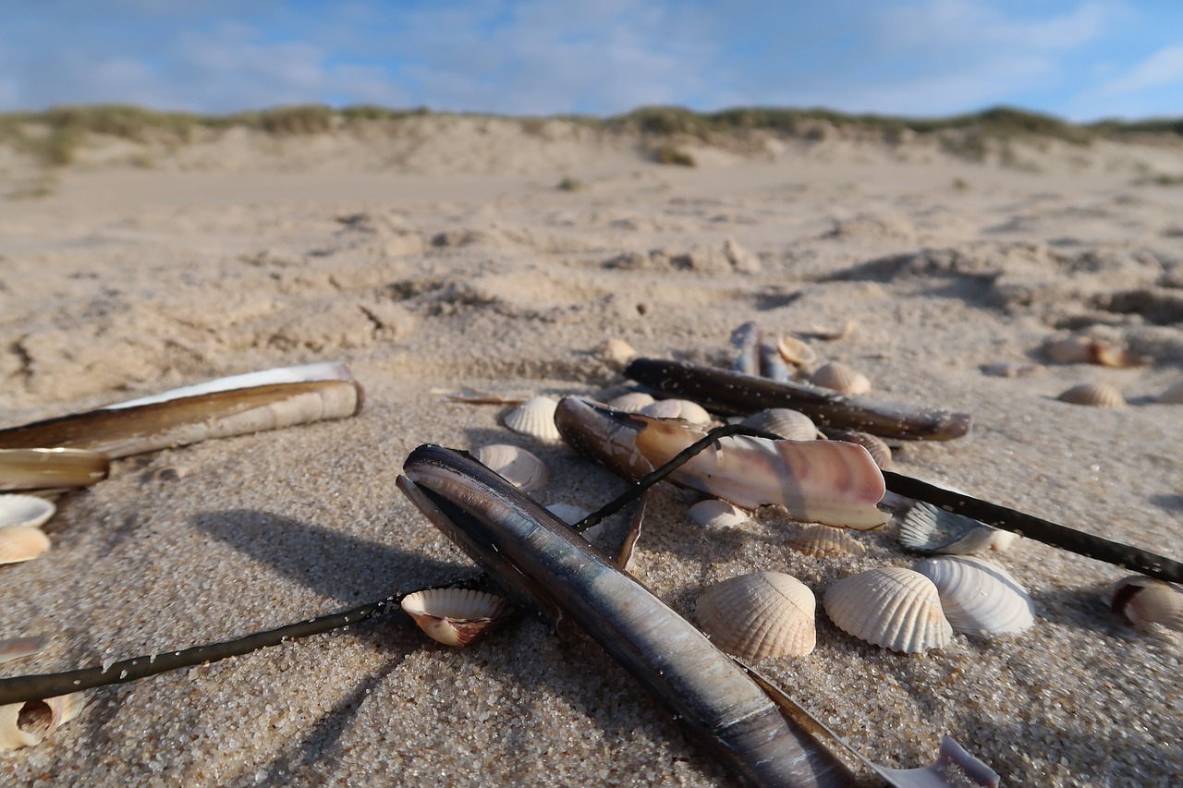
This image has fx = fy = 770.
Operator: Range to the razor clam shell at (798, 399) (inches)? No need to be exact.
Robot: 10 inches
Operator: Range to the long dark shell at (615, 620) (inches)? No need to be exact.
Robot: 6 inches
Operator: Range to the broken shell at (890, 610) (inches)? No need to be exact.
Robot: 7 inches
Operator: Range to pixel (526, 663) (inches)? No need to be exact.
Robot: 7 inches
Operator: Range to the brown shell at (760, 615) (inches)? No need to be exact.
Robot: 7 inches
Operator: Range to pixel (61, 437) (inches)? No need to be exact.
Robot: 10 inches
